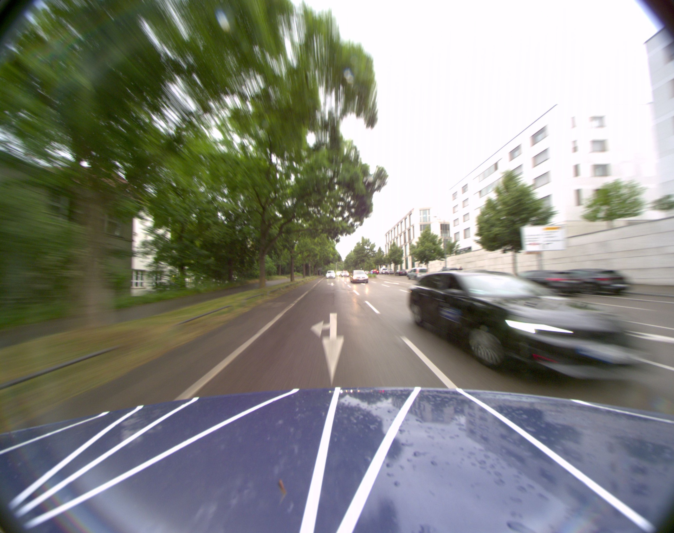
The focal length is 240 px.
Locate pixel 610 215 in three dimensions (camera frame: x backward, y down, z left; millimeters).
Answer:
(-22291, -5089, -25633)

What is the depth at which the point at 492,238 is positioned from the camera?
2085cm

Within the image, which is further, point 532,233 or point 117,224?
point 117,224

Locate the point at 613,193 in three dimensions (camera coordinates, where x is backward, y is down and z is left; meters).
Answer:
(-27.31, -8.73, -31.75)

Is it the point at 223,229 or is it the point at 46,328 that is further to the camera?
the point at 223,229

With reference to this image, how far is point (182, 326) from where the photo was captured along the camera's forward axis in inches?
248

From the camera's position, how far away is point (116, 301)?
764 inches

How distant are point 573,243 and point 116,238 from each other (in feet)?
130

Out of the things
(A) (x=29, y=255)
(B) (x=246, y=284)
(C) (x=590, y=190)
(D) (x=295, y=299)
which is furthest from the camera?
(C) (x=590, y=190)

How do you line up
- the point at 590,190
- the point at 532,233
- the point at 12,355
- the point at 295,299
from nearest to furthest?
the point at 12,355 < the point at 295,299 < the point at 532,233 < the point at 590,190

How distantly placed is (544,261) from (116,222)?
40194mm

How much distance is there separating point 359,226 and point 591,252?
783 inches

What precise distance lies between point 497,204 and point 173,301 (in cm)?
2554

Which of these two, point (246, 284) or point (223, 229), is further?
point (246, 284)

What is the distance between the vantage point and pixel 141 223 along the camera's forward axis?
1407cm

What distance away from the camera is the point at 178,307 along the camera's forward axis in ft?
33.7

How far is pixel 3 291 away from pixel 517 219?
29546 mm

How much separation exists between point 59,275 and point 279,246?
15295 mm

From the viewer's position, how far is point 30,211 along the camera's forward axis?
29.6ft

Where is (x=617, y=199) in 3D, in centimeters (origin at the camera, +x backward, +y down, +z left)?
(-2369, -695, -2798)

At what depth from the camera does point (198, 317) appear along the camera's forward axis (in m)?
7.87

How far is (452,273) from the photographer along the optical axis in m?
29.4

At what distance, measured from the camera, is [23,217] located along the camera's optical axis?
26.0 feet
